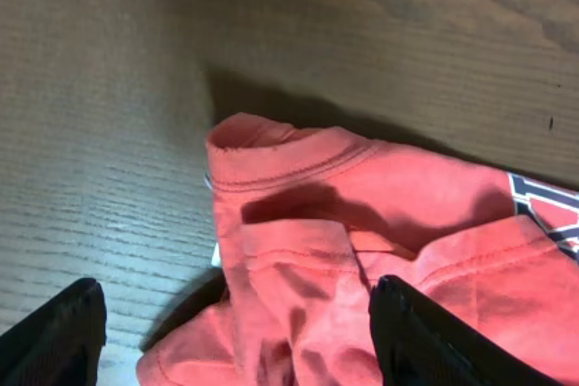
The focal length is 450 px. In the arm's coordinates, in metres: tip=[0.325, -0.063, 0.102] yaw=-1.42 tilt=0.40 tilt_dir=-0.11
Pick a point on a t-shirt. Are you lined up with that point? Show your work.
T-shirt: at (346, 210)
Going straight down, the gripper lands at: (211, 204)
Gap right in the picture ~ 0.061 m
Gap up in the picture ~ -0.003 m
Picture right, in the arm's axes = (cos(yaw), sin(yaw)) = (cos(-1.42), sin(-1.42)) = (0.150, -0.989)
Picture up, in the arm's axes = (-sin(yaw), cos(yaw)) = (0.989, 0.150)
Move = gap right * picture right + gap up * picture up = 0.061 * (0.150, -0.989) + (-0.003) * (0.989, 0.150) = (0.006, -0.061) m
New position = tip + move = (0.325, -0.063) + (0.006, -0.061) = (0.331, -0.124) m
Length of the move = sqrt(0.006**2 + (-0.061)**2) = 0.061 m
Lined up (within 0.02 m)? 0.061 >= 0.02, so no
